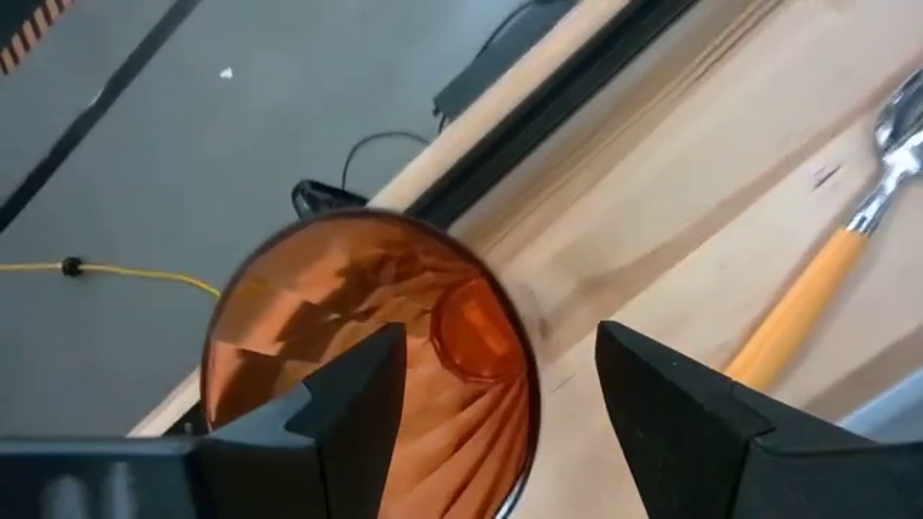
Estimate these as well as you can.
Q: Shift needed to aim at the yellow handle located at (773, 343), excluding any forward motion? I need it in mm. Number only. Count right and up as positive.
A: (136, -55)
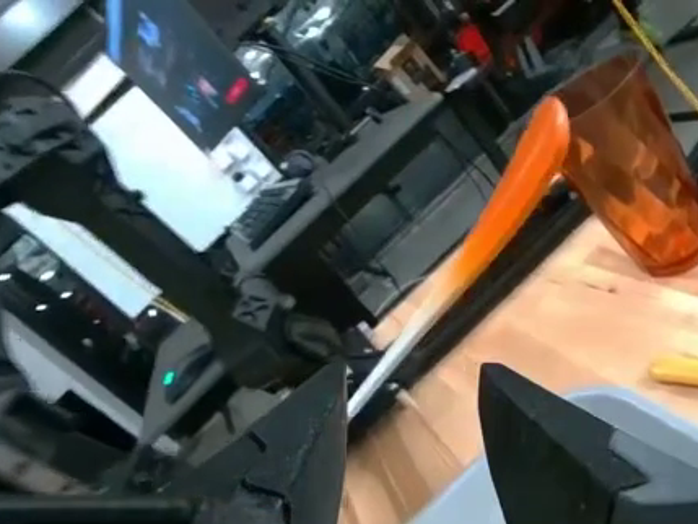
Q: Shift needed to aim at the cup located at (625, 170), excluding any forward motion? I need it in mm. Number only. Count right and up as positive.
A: (171, 6)
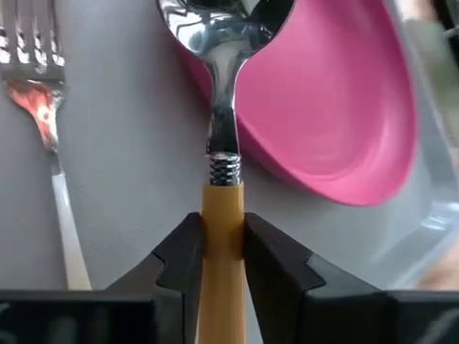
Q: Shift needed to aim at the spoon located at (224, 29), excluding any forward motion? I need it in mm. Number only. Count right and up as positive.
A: (-1, 65)
